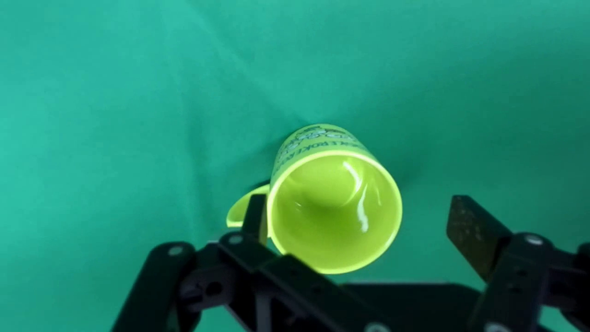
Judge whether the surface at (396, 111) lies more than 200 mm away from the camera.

Yes.

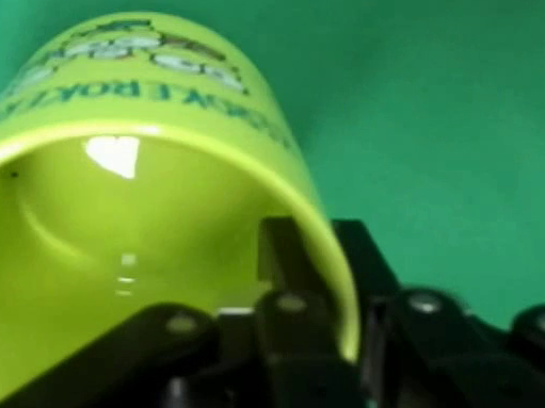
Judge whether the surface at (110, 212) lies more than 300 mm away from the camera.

No.

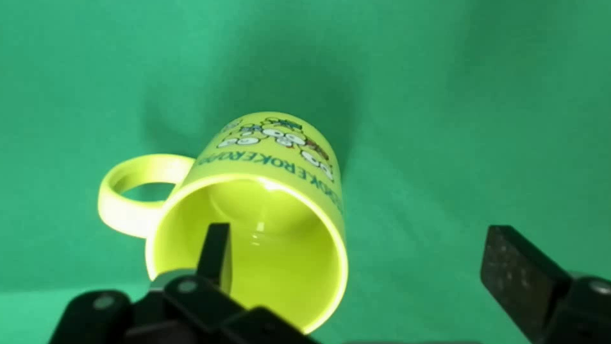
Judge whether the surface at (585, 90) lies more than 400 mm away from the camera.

No.

